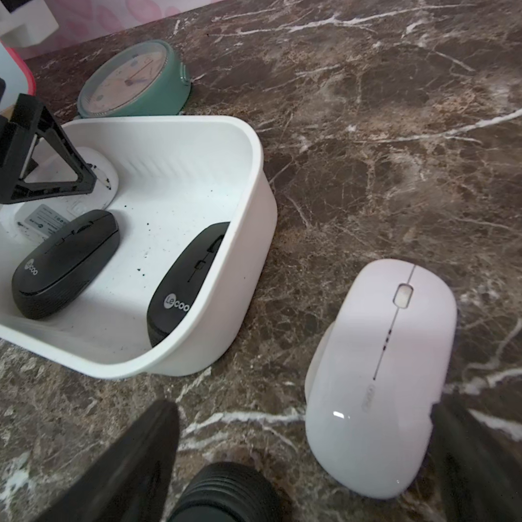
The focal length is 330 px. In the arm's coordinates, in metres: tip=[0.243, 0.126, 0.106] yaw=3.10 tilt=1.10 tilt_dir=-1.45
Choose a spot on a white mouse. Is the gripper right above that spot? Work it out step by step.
White mouse: at (376, 377)
Going straight down, the gripper lands at: (346, 439)
Offset right in the picture: about 0.017 m
Offset up in the picture: about 0.023 m
Picture right, in the arm's axes = (cos(yaw), sin(yaw)) = (cos(3.10), sin(3.10)) = (-0.999, 0.042)
Picture up, in the arm's axes = (-sin(yaw), cos(yaw)) = (-0.042, -0.999)
Move = offset right * picture right + offset up * picture up = 0.017 * (-0.999, 0.042) + 0.023 * (-0.042, -0.999) = (-0.018, -0.022) m
Target = tip + move = (0.243, 0.126) + (-0.018, -0.022) = (0.225, 0.104) m
Distance to move = sqrt((-0.018)^2 + (-0.022)^2) = 0.028 m
Lined up (within 0.02 m)? 0.028 >= 0.02, so no
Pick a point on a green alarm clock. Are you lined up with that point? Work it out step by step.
Green alarm clock: at (142, 84)
Going straight down, the gripper lands at: (346, 439)
Offset right in the picture: about -0.197 m
Offset up in the picture: about 0.313 m
Picture right, in the arm's axes = (cos(yaw), sin(yaw)) = (cos(3.10), sin(3.10)) = (-0.999, 0.042)
Picture up, in the arm's axes = (-sin(yaw), cos(yaw)) = (-0.042, -0.999)
Move = offset right * picture right + offset up * picture up = -0.197 * (-0.999, 0.042) + 0.313 * (-0.042, -0.999) = (0.184, -0.321) m
Target = tip + move = (0.243, 0.126) + (0.184, -0.321) = (0.427, -0.195) m
Distance to move = sqrt(0.184^2 + (-0.321)^2) = 0.370 m
Lined up (within 0.02 m)? 0.370 >= 0.02, so no
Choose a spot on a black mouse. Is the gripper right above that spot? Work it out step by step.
Black mouse: at (67, 261)
Going straight down, the gripper lands at: (346, 439)
Offset right in the picture: about -0.215 m
Offset up in the picture: about 0.117 m
Picture right, in the arm's axes = (cos(yaw), sin(yaw)) = (cos(3.10), sin(3.10)) = (-0.999, 0.042)
Picture up, in the arm's axes = (-sin(yaw), cos(yaw)) = (-0.042, -0.999)
Move = offset right * picture right + offset up * picture up = -0.215 * (-0.999, 0.042) + 0.117 * (-0.042, -0.999) = (0.210, -0.126) m
Target = tip + move = (0.243, 0.126) + (0.210, -0.126) = (0.453, 0.000) m
Distance to move = sqrt(0.210^2 + (-0.126)^2) = 0.245 m
Lined up (within 0.02 m)? 0.245 >= 0.02, so no
